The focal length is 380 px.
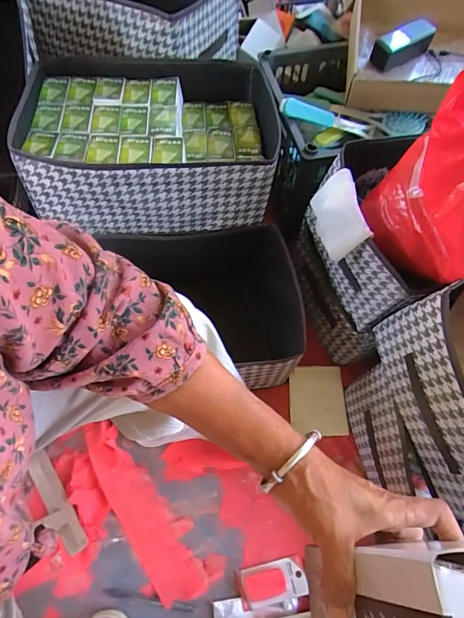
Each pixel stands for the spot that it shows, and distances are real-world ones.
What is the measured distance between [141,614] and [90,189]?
0.69m

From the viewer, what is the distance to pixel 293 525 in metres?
0.67

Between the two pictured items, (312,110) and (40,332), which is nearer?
(40,332)

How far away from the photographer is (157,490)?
0.69 metres

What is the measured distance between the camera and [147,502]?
2.247ft

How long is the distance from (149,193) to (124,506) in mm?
551

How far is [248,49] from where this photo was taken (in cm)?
104.7

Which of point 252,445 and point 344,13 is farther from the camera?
point 344,13

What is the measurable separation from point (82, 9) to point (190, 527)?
983 millimetres

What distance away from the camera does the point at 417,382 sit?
51.3 centimetres

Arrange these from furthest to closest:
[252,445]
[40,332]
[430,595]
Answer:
[252,445] > [40,332] > [430,595]

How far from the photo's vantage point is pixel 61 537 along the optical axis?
25.18 inches

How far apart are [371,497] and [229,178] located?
513 millimetres

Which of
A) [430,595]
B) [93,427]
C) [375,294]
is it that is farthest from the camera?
[93,427]

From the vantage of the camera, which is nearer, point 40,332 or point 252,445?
point 40,332

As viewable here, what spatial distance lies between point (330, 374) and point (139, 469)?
42.0cm

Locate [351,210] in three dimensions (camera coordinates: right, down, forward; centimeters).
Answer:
(17.9, -14.8, 57.2)

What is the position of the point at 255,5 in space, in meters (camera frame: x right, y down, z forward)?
(0.069, -0.896, 1.120)

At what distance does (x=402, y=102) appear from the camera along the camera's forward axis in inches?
33.13

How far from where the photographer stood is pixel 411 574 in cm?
20.4

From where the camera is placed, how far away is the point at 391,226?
0.57 meters

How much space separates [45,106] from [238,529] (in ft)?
2.74

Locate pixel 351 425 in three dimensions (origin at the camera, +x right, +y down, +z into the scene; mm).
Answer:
(231, 227, 738)
